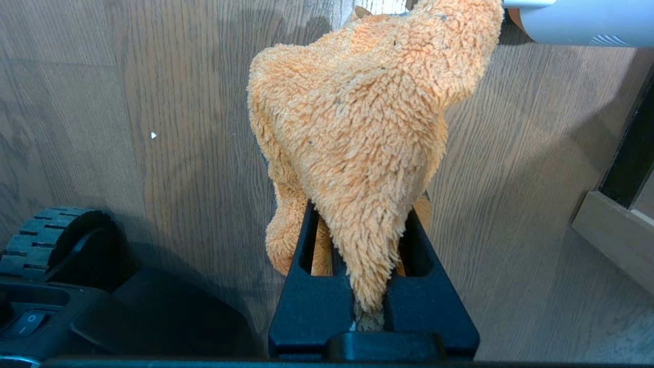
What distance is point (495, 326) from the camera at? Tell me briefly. Around 565 mm.
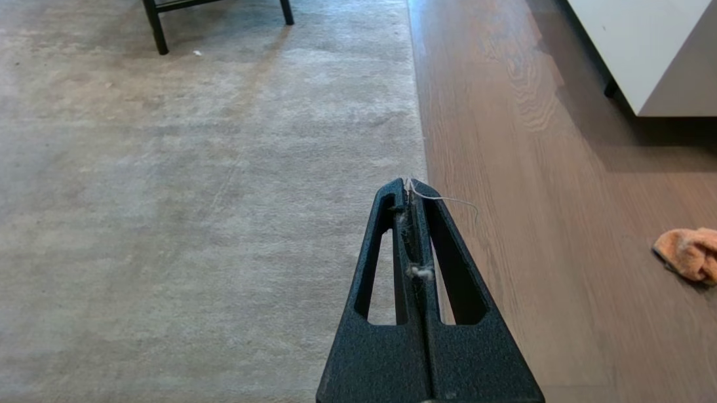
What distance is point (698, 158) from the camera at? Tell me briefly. Around 1019 mm.
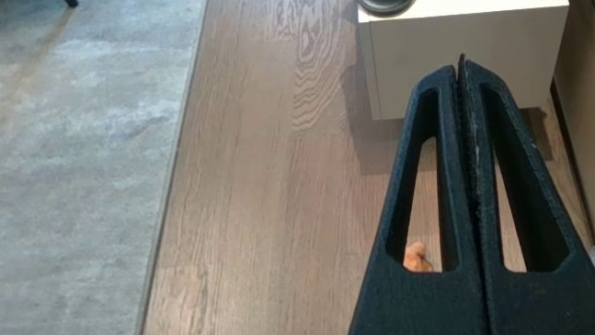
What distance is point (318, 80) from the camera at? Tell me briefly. Around 1510 mm.
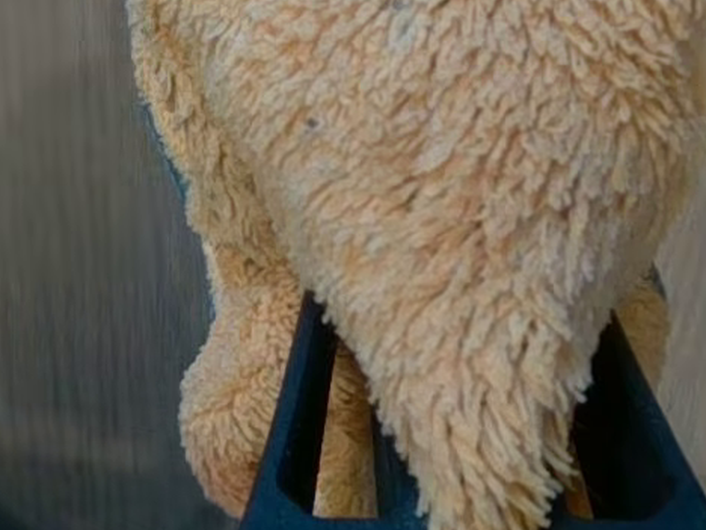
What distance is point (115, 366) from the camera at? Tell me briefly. Around 469 mm.
